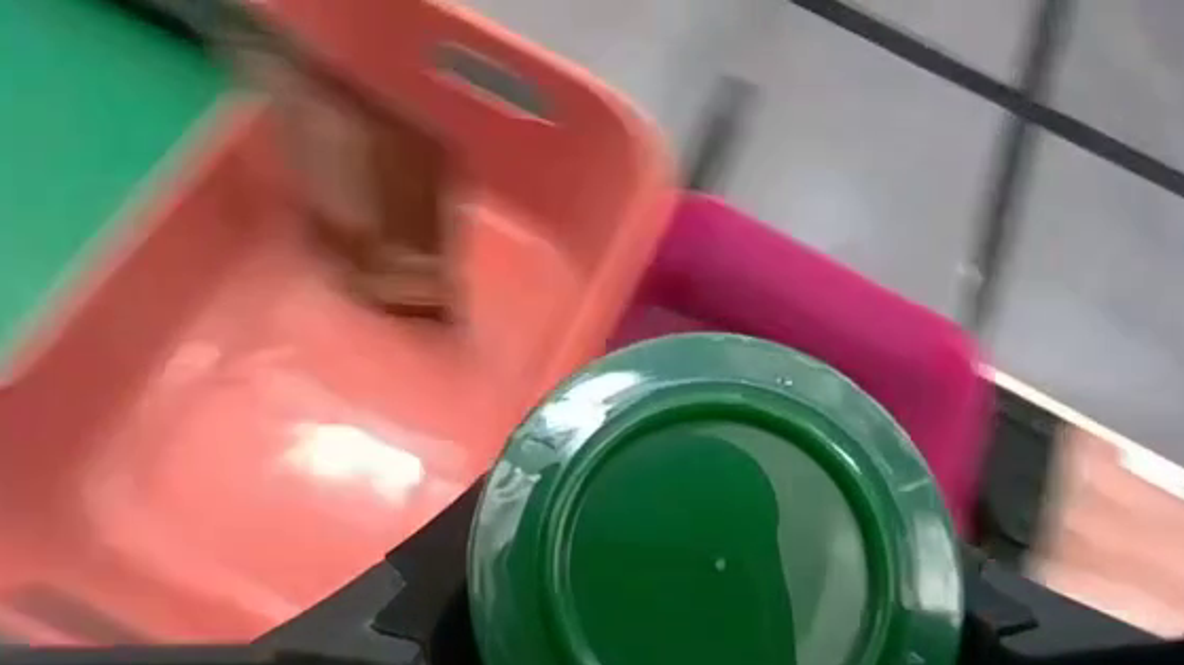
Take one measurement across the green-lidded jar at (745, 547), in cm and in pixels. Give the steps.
True span ≈ 4.8 cm
Opposite edges: (469, 547), (958, 547)
Span in pixels = 958 - 469 = 489 px
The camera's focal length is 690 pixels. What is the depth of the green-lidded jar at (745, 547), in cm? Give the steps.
Depth = focal length · true span / span in pixels = 690 · 4.8 / 489 = 6.8 cm
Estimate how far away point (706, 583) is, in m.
0.064
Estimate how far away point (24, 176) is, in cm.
26.7
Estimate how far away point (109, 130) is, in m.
0.280
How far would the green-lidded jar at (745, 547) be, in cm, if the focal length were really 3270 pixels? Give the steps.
Depth = focal length · true span / span in pixels = 3270 · 4.8 / 489 = 32.1 cm
